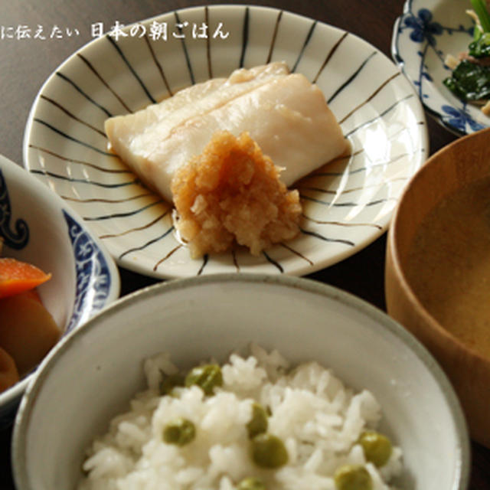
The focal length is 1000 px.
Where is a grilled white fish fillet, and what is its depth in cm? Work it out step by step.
Position in the image: (231, 111)
Edges: (109, 138), (332, 113)
Span in the image = sqrt((332 - 109)^2 + (138 - 113)^2) = 224 px
Real span ≈ 8.5 cm
Distance from the camera = focal length * real span / span in the image = 1000 * 8.5 / 224 = 37.9 cm
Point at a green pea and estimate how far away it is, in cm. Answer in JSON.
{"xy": [205, 377], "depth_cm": 26.2}
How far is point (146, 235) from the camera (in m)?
0.351
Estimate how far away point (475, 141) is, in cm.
29.6
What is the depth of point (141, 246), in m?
0.342
